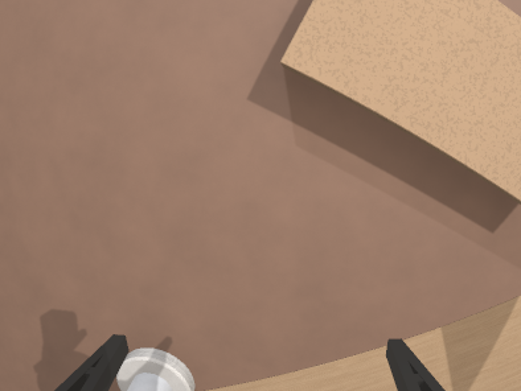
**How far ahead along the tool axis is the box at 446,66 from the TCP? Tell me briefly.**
About 189 mm along the axis.

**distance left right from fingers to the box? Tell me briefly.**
Something like 132 mm right.

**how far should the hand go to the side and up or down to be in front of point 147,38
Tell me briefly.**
You'd go 113 mm left and 130 mm up.

